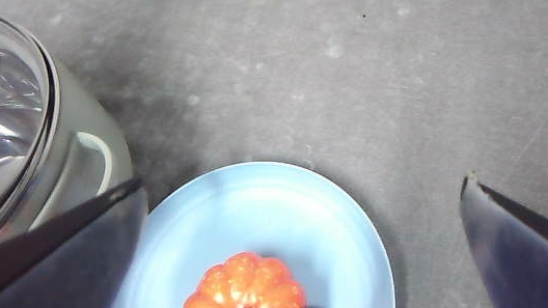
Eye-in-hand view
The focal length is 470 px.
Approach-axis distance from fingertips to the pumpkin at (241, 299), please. 10.6 centimetres
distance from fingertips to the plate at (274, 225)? 24.5 centimetres
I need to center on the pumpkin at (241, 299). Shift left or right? Left
